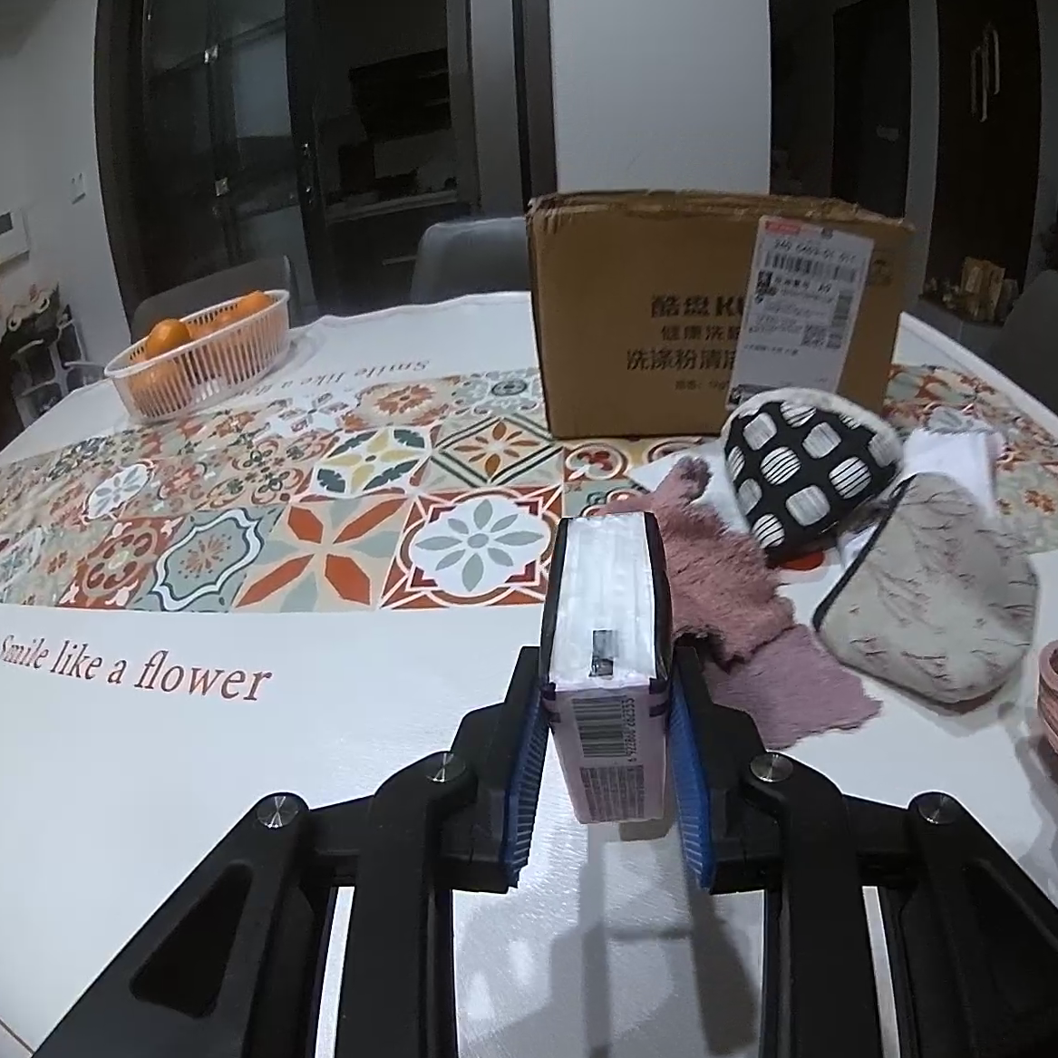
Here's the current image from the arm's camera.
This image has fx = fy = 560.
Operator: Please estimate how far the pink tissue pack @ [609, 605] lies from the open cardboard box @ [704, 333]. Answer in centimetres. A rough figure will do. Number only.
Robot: 25
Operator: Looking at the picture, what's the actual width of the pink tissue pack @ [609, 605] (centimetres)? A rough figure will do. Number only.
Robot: 2
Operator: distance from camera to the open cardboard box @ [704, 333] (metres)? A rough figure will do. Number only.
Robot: 0.32
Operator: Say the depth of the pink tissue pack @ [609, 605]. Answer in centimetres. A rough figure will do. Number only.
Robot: 11
